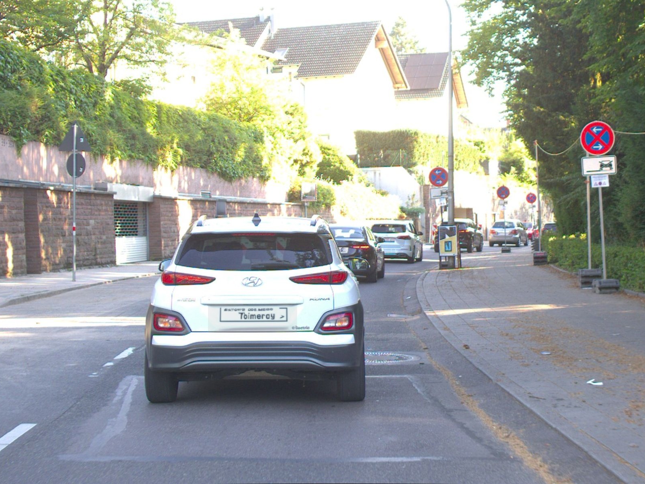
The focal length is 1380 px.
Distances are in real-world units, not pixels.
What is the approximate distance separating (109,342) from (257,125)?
4843 centimetres

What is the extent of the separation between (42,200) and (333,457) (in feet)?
94.7

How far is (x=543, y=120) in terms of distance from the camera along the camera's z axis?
40971mm

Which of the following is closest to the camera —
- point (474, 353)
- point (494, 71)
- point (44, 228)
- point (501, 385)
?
point (501, 385)

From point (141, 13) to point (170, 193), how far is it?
21.4 ft

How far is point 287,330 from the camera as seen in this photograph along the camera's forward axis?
414 inches

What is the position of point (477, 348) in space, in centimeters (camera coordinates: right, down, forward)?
(173, 118, 1541)

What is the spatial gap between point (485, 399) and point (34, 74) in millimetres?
27545

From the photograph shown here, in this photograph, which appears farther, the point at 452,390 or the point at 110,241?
the point at 110,241

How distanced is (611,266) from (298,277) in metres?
18.4

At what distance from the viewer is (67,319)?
69.4 feet

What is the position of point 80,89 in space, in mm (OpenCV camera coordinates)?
(-7437, -4653, 42448)

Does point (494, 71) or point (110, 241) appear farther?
point (494, 71)

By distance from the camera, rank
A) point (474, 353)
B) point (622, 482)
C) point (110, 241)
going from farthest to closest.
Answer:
1. point (110, 241)
2. point (474, 353)
3. point (622, 482)

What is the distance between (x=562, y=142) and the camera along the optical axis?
4071cm

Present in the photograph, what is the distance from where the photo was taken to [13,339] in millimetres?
17759

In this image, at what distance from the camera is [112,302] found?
25.5 meters

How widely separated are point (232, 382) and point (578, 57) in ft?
99.7

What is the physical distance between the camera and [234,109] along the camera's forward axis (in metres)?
66.3

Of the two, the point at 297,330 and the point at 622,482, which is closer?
the point at 622,482

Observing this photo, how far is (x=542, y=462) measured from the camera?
8.79 meters

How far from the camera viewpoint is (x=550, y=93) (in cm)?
4161

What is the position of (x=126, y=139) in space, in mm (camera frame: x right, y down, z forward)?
(-6482, -3353, 45696)
